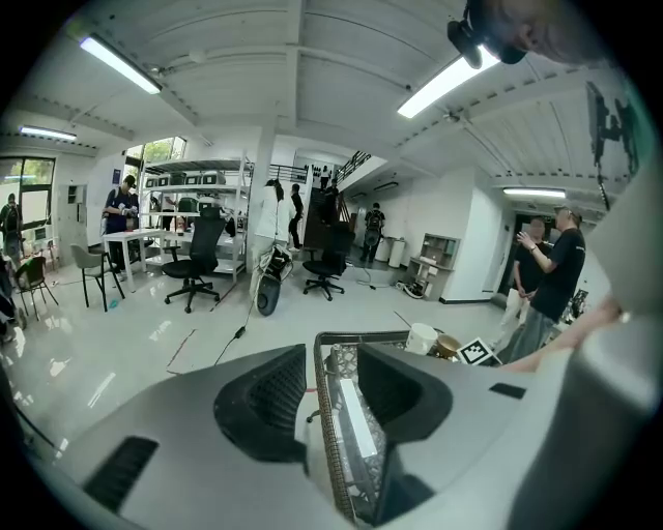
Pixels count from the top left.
- Out of the surface at [390, 155] and the surface at [364, 260], which one is the farther away?
- The surface at [364, 260] is further away.
- Range to the surface at [228, 258]?
- It's 2.81 m away.
- What's the depth to the surface at [227, 272]?
- Somewhere near 2.29 m.
- Is the distance from the camera to the surface at [218, 230] smaller than the distance from the camera to the surface at [473, 275]?
- yes
- Along the viewing direction, how far away is the surface at [403, 237]?
- About 4.19 m from the camera.
- Calculate the distance from the surface at [390, 155] to the surface at [364, 260].
- I get 2.60 m.
